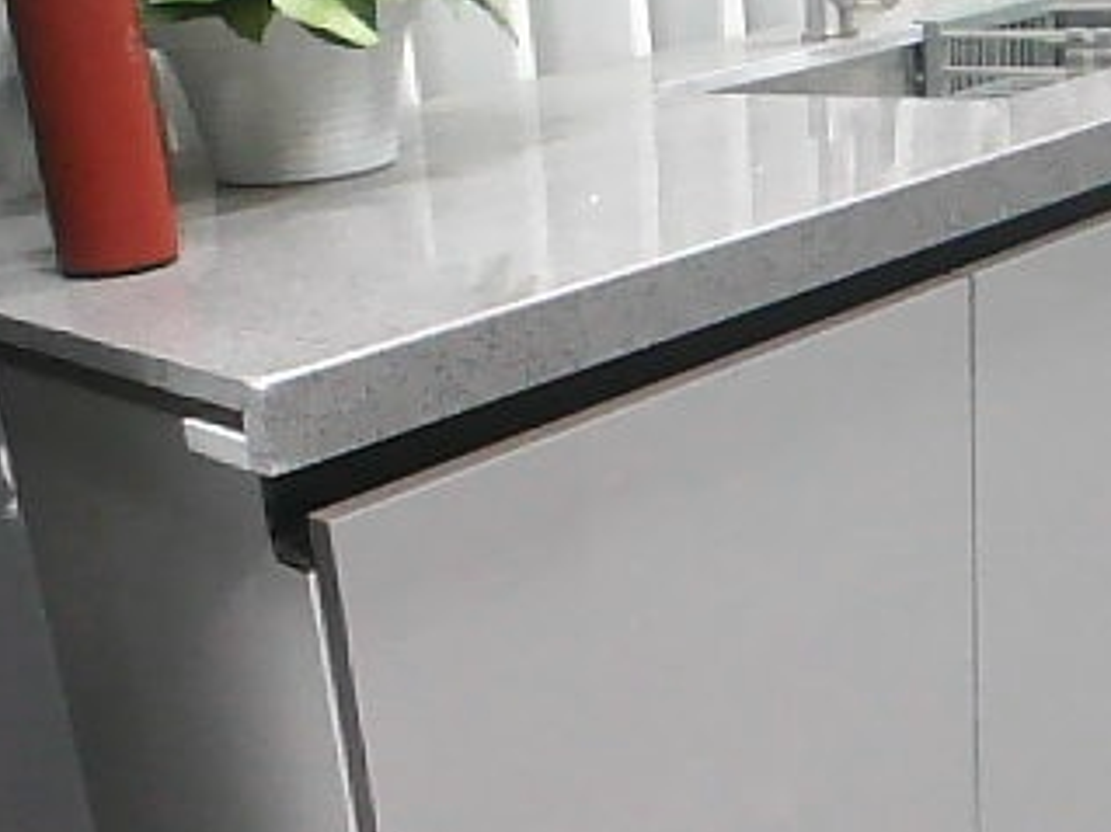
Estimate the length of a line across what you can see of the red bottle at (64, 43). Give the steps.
True size ≈ 6.7 cm
Endpoints: (17, 54), (140, 28)
Apparent size = √((140 − 17)² + (54 − 28)²) = 126 px
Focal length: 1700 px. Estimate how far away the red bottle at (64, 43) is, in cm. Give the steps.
Depth = focal length × true size / apparent size = 1700 × 6.7 / 126 = 90.4 cm
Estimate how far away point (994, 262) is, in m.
1.027
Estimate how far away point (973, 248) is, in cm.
102.9
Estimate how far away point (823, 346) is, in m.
0.934
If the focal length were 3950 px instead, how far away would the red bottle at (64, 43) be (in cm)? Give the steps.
Depth = focal length × true size / apparent size = 3950 × 6.7 / 126 = 210.0 cm
